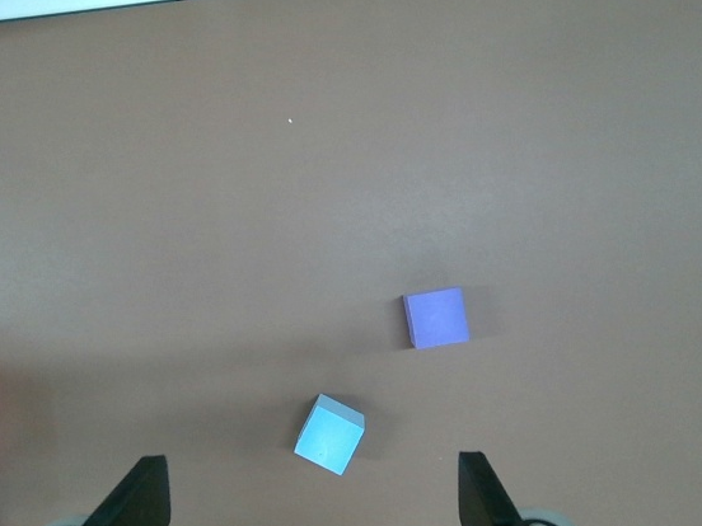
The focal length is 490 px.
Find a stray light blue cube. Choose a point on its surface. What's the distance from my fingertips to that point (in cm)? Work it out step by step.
Where the fingertips would meet: at (314, 461), depth ≈ 16.4 cm
Stray light blue cube: at (333, 430), depth ≈ 54.5 cm
Forward = object depth - fingertip depth = 54.5 - 16.4 = 38.1 cm
Right of the fingertips ≈ -0.3 cm
Down from the fingertips ≈ 10.4 cm
Straight-line distance = √(forward² + right² + down²) = √(38.1² + (-0.3)² + 10.4²) = 39.5 cm
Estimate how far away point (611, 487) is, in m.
0.598
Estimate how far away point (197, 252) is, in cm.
60.3
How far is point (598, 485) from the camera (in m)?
0.599
